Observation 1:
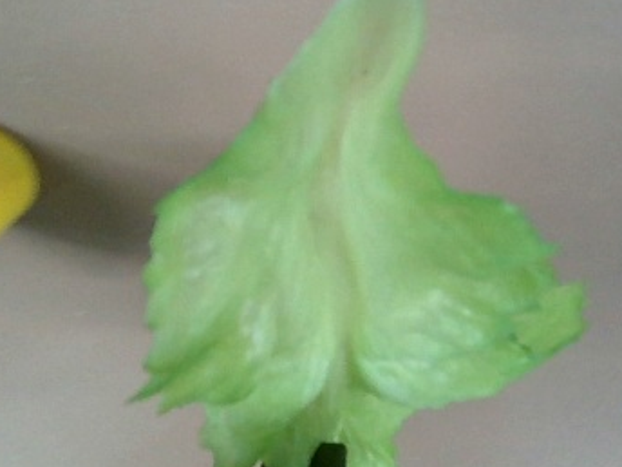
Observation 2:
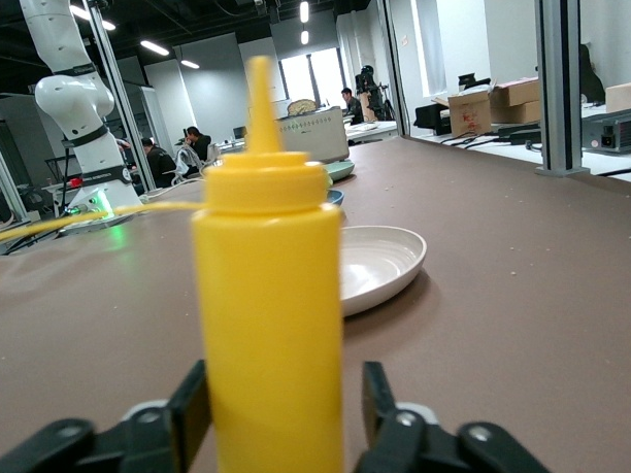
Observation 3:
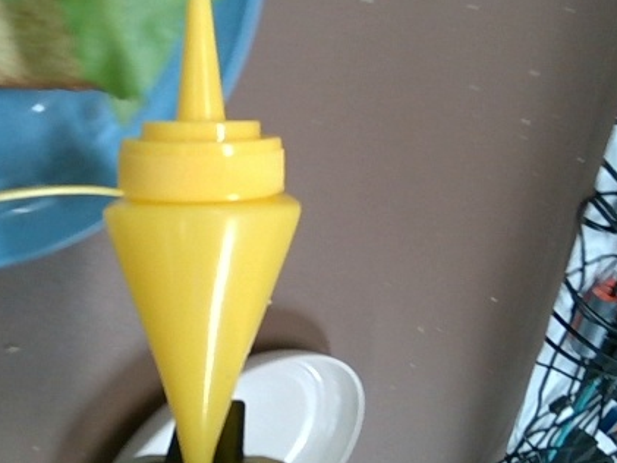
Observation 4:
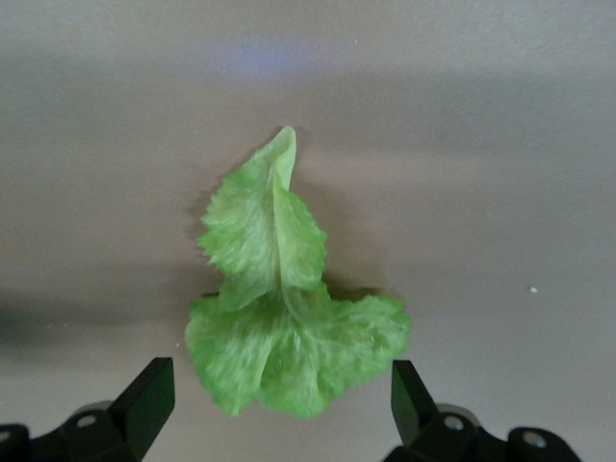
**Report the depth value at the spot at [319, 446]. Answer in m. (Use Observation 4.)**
The depth at the spot at [319, 446] is 0.270m.

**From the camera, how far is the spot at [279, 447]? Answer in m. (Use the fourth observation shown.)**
The image puts the spot at [279, 447] at a depth of 0.266m.

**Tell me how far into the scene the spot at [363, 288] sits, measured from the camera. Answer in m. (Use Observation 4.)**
The spot at [363, 288] has a depth from the camera of 0.210m.

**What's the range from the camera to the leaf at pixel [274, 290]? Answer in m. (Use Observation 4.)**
The camera sees the leaf at pixel [274, 290] at a depth of 0.191m.

